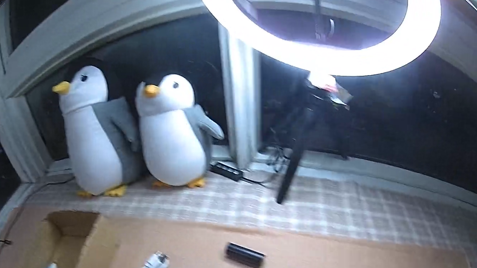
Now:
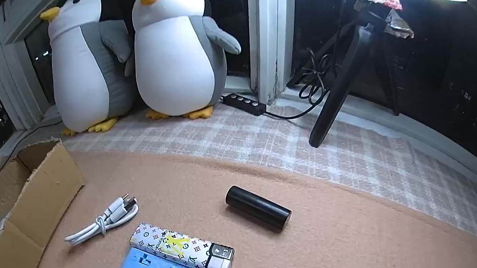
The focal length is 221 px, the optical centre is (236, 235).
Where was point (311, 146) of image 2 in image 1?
[278, 204]
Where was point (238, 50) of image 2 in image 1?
[221, 137]
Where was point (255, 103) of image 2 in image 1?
[235, 172]
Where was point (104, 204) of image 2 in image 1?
[141, 259]
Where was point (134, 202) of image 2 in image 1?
[165, 257]
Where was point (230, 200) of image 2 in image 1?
[228, 252]
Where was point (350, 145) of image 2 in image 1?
[307, 197]
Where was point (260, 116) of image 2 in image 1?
[240, 181]
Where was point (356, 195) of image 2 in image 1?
[308, 236]
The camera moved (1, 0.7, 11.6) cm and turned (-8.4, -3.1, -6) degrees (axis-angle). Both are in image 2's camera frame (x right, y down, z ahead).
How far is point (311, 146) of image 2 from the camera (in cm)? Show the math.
Same point in image 1: (278, 204)
Lens distortion: too large to triangulate
Depth ≈ 22.7 cm
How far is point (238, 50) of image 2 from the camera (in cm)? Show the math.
Same point in image 1: (221, 137)
Lens distortion: too large to triangulate
Depth ≈ 18.8 cm
